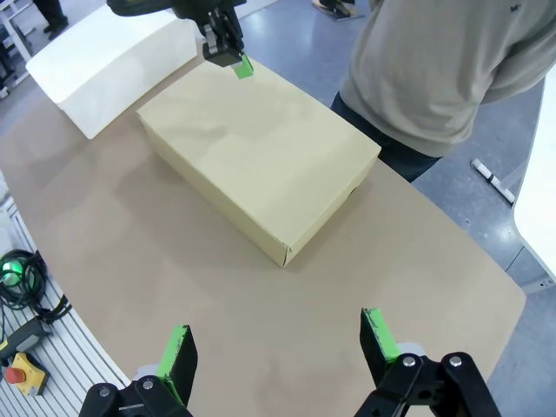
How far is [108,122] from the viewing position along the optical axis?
598 mm

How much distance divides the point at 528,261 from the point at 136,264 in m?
1.941

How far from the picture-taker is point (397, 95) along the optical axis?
0.617 m

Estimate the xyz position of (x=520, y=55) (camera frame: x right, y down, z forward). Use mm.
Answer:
(432, -285, 387)

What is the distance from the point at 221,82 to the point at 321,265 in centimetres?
34.5

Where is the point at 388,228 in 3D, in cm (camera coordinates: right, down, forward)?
(19.5, 2.2, 53.4)

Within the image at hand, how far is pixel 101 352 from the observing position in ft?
1.821

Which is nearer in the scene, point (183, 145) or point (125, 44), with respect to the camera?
point (183, 145)

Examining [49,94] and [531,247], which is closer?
[49,94]

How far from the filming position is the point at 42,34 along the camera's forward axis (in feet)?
6.828

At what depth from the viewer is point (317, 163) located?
0.440 meters

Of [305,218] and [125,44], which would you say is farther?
[125,44]

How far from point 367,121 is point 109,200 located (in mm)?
610

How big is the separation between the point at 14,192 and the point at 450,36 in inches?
37.49

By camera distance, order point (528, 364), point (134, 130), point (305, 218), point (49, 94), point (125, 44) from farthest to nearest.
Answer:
point (528, 364), point (134, 130), point (125, 44), point (49, 94), point (305, 218)

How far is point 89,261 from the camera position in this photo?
1.623 feet

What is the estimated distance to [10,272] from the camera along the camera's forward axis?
1.839 feet

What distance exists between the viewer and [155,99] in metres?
0.475

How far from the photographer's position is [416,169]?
0.823m

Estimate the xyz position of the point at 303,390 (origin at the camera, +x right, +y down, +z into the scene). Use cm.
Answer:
(3.9, 26.8, 43.4)

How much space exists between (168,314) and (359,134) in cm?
41.1

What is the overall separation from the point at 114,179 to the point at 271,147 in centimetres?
32.7

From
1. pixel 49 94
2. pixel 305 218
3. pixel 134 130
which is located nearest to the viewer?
pixel 305 218
